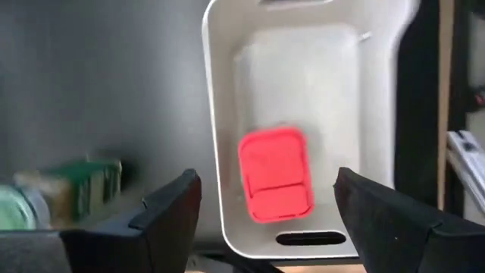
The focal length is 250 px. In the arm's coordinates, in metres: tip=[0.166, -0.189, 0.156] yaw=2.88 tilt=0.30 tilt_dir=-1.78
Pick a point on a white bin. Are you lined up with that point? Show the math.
White bin: at (226, 90)
Where the gripper would land: (261, 162)
Error right in the picture ≈ -0.030 m
Error up in the picture ≈ 0.060 m
Picture right, in the arm's axes = (cos(yaw), sin(yaw)) = (cos(2.88), sin(2.88)) = (-0.966, 0.259)
Picture up, in the arm's axes = (-sin(yaw), cos(yaw)) = (-0.259, -0.966)
Move = error right · picture right + error up · picture up = -0.030 · (-0.966, 0.259) + 0.060 · (-0.259, -0.966) = (0.013, -0.066) m
Target = tip + move = (0.166, -0.189) + (0.013, -0.066) = (0.179, -0.255) m
Length of the move = √(0.013² + (-0.066)²) = 0.067 m
Lined up (within 0.02 m)? 0.067 ≥ 0.02, so no
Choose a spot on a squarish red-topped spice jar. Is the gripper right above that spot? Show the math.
Squarish red-topped spice jar: at (276, 174)
Where the gripper would land: (261, 162)
Error right in the picture ≈ 0.010 m
Error up in the picture ≈ -0.008 m
Picture right, in the arm's axes = (cos(yaw), sin(yaw)) = (cos(2.88), sin(2.88)) = (-0.966, 0.259)
Picture up, in the arm's axes = (-sin(yaw), cos(yaw)) = (-0.259, -0.966)
Move = error right · picture right + error up · picture up = 0.010 · (-0.966, 0.259) + (-0.008) · (-0.259, -0.966) = (-0.008, 0.010) m
Target = tip + move = (0.166, -0.189) + (-0.008, 0.010) = (0.158, -0.179) m
Length of the move = √((-0.008)² + 0.010²) = 0.013 m
Lined up (within 0.02 m)? 0.013 < 0.02, so yes
